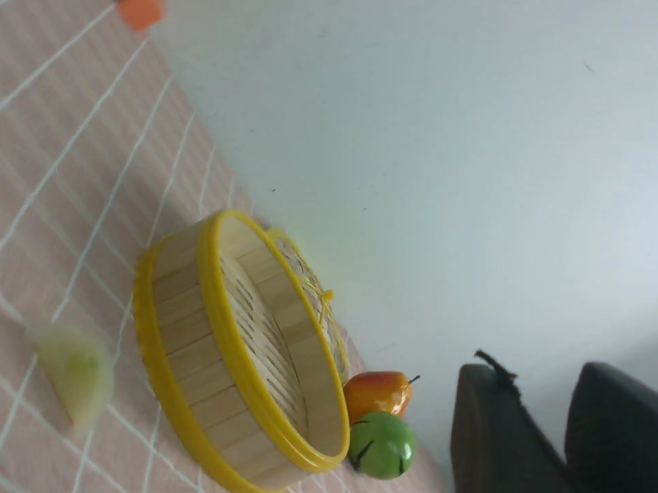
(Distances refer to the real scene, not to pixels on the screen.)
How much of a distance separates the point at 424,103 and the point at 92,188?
18.08 inches

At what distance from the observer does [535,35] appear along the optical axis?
0.747 meters

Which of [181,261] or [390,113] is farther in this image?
[390,113]

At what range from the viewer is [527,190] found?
0.853 metres

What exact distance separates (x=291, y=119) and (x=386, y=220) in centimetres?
19.7

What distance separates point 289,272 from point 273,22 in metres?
0.309

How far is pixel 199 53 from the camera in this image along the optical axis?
0.721m

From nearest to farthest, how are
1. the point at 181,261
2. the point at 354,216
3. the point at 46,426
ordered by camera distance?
1. the point at 46,426
2. the point at 181,261
3. the point at 354,216

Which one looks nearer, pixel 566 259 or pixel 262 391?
pixel 262 391

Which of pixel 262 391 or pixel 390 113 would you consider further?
pixel 390 113

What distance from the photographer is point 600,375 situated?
0.364ft

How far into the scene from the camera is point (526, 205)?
34.04 inches

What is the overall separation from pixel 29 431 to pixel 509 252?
736 mm

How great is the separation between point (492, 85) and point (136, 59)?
422mm

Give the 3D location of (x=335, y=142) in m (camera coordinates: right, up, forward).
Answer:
(0.008, 0.133, 0.795)

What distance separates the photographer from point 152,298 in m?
0.441

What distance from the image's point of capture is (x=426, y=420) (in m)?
1.078

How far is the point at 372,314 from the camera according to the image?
0.944 m

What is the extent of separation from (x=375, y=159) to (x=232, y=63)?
0.219 m

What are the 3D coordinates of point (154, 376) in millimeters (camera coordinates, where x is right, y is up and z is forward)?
(-119, -89, 418)

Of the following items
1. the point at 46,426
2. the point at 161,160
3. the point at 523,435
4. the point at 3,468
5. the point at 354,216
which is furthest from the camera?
the point at 354,216

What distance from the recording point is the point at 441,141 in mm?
807

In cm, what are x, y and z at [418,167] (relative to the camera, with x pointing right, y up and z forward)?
(11.7, 10.4, 82.3)
